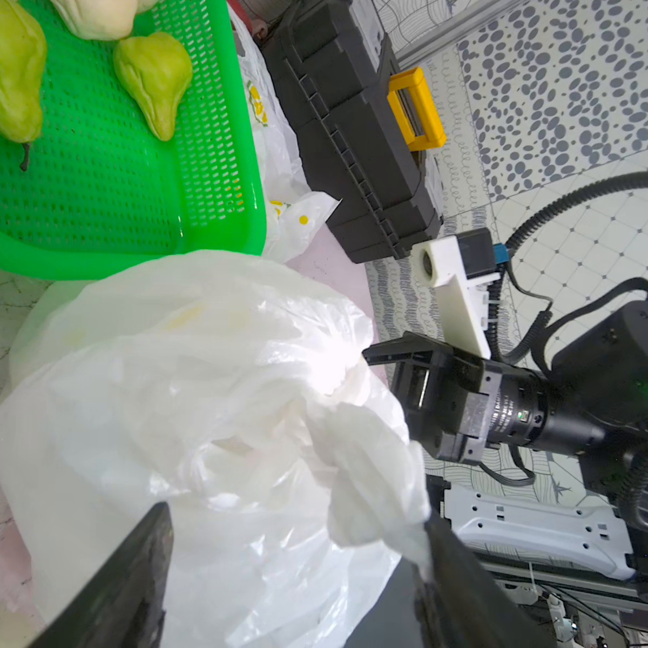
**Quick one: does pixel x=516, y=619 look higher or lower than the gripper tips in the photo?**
Lower.

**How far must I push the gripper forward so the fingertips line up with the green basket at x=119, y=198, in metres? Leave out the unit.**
0.298

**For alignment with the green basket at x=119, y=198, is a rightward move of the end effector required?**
No.

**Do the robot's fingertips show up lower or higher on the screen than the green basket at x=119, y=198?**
Lower.

